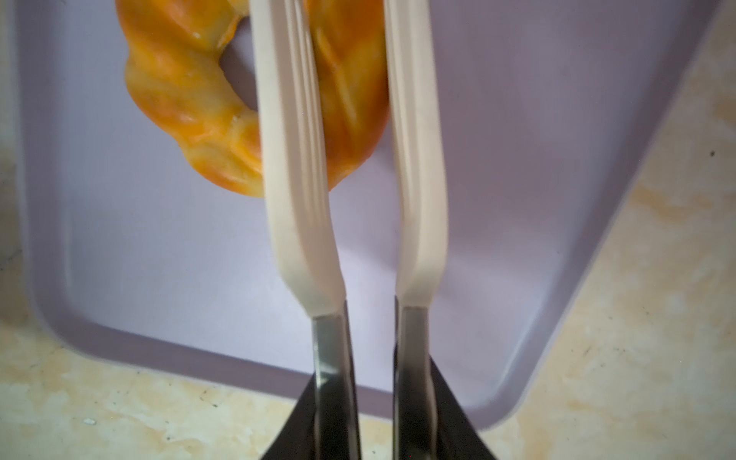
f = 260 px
Operator: For this photo, is pixel (x=456, y=40) or pixel (x=603, y=345) closer to the camera? Tell me briefly.
Robot: Pixel (x=456, y=40) is closest.
Operator: Please give distance of pixel (x=207, y=276) from pixel (x=603, y=345). Round it. Tell me briefly.
Robot: Around 24 centimetres, point to point.
Operator: In this picture, how far from the camera is pixel (x=627, y=431)? Round it. Tell me briefly.
Robot: Estimated at 18 centimetres.
